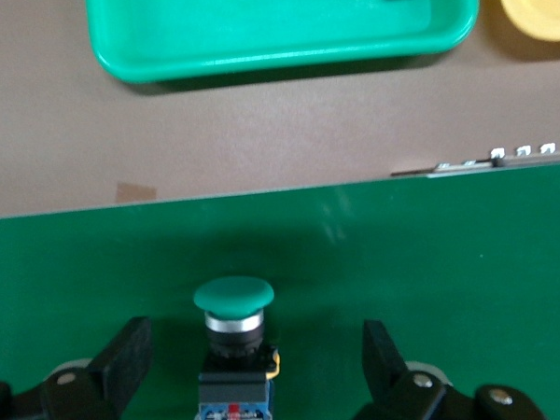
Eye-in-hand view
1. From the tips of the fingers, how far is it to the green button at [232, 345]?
Roughly 1.5 centimeters.
